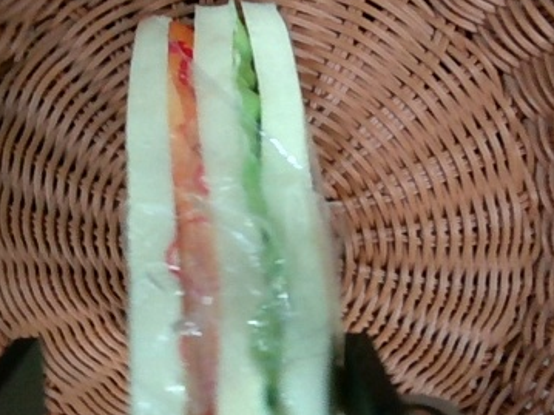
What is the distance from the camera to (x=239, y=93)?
159mm

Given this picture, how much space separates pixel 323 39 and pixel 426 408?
12.7cm

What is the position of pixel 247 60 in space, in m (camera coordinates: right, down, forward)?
(-0.008, -0.041, 0.164)

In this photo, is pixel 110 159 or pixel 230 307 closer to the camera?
pixel 230 307

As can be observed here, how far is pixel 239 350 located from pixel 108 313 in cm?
12.6

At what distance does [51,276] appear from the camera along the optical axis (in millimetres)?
239

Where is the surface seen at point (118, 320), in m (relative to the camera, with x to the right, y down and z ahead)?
(-0.064, 0.045, 0.243)

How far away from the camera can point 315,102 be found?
0.677 feet

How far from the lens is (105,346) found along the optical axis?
247 millimetres

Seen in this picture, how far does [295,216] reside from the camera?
150 millimetres

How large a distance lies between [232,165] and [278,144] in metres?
0.015

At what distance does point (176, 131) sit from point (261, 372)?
62 mm

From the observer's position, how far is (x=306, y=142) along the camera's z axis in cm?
16.1

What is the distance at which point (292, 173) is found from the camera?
0.506 ft

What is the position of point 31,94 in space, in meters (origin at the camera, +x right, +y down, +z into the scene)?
(-0.090, -0.041, 0.216)

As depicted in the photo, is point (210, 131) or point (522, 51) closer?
point (210, 131)

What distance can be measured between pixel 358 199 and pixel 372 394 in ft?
0.329

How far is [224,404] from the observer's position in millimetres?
130

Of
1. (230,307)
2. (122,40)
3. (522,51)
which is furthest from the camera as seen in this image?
(122,40)

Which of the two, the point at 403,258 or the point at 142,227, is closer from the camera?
the point at 142,227

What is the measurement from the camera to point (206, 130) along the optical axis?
15.2 cm

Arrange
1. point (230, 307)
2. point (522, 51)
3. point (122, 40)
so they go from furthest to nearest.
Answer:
point (122, 40), point (522, 51), point (230, 307)

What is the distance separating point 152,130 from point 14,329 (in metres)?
0.143
